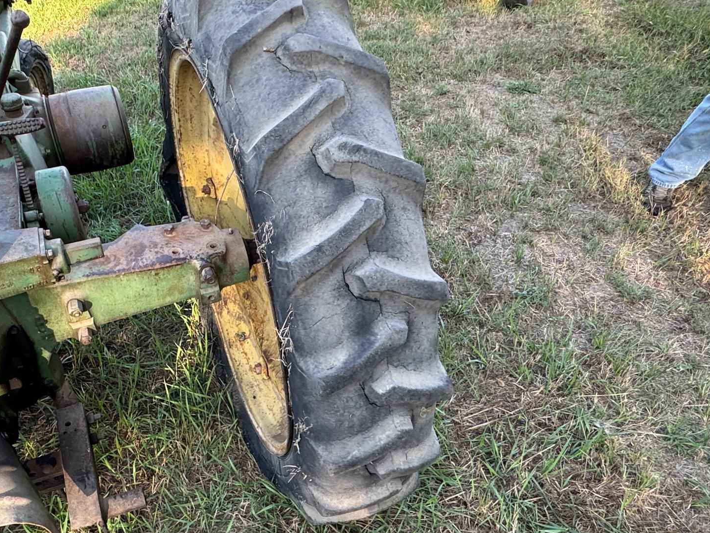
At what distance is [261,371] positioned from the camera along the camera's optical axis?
1991mm

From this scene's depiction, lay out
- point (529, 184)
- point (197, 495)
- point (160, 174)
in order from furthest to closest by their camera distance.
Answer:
point (529, 184) → point (160, 174) → point (197, 495)

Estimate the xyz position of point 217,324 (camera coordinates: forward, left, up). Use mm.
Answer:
(2138, 467, -195)

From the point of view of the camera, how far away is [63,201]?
70.7 inches

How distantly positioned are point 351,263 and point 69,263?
2.22ft

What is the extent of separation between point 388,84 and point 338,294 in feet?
1.65

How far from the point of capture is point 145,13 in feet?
17.6

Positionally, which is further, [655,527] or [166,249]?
[655,527]

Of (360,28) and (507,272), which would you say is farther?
(360,28)

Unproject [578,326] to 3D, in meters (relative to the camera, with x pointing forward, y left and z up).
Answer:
(2.60, -0.87, -0.24)

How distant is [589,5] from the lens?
5796 millimetres

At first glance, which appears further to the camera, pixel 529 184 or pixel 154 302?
pixel 529 184

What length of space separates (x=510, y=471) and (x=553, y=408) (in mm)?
319

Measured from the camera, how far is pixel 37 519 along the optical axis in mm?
1393

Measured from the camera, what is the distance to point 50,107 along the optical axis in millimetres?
2323

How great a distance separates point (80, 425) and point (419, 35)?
164 inches

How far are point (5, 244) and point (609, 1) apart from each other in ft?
19.1

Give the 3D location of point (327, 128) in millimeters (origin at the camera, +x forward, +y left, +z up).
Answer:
(1298, 57, 274)

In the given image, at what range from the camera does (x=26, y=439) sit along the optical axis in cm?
198

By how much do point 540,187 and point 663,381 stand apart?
1.30m

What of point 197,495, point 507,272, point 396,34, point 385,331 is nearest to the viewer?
point 385,331

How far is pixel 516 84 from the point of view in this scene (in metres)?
4.37

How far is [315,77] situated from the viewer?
1348mm
